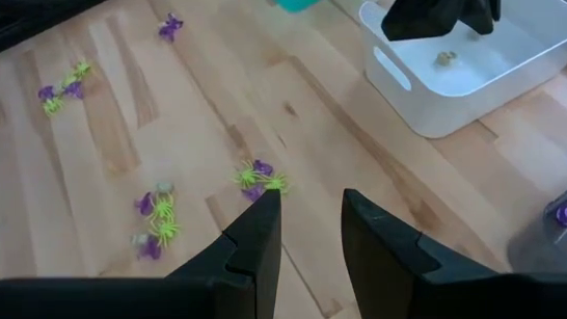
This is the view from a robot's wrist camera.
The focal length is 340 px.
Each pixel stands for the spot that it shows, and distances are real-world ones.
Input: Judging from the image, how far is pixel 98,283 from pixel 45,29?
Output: Approx. 0.643 meters.
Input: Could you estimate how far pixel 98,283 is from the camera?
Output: Approx. 0.036 meters.
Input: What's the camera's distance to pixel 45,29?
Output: Approx. 0.524 meters.
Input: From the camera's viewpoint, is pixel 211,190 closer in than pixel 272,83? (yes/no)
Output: Yes.
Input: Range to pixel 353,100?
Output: Approx. 0.367 meters.
